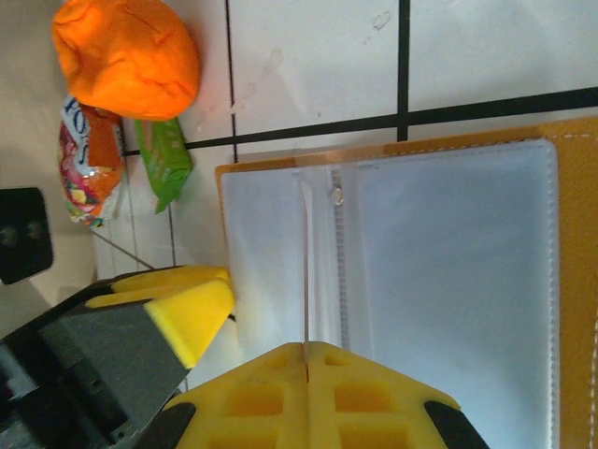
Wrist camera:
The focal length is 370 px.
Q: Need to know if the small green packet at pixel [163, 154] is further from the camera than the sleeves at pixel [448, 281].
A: Yes.
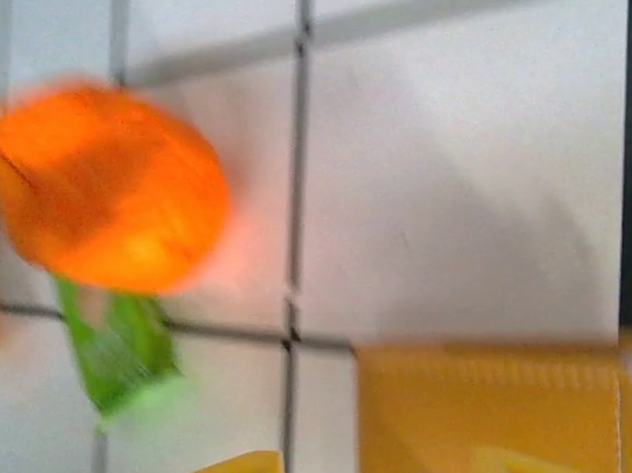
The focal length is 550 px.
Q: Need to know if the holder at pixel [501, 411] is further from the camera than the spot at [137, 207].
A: No.
